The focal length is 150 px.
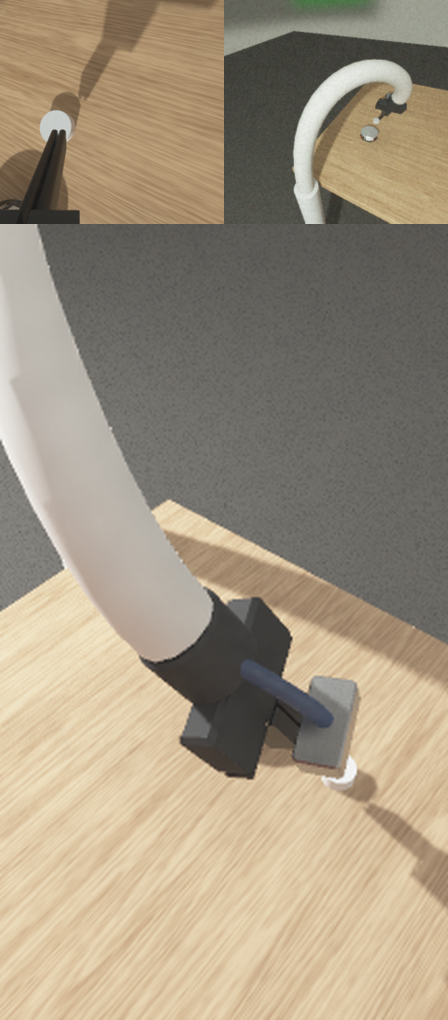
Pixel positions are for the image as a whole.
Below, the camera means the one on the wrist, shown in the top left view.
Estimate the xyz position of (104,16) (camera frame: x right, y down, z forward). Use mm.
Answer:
(-11, -109, 168)

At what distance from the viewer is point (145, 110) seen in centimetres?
15.1

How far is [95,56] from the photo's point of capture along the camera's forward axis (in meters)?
0.161

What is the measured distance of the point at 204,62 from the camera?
15.7cm

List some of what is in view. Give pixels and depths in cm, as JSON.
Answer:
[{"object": "cap", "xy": [57, 123], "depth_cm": 13.5}]

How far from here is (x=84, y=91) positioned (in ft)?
0.508

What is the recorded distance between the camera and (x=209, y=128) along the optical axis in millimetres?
149

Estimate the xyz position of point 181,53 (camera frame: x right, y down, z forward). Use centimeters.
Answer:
(6.2, -5.6, 15.9)

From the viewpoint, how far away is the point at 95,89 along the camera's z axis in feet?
0.509

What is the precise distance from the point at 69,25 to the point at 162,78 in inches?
4.70

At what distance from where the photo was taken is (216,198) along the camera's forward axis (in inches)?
5.55

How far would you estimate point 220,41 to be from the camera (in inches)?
6.30
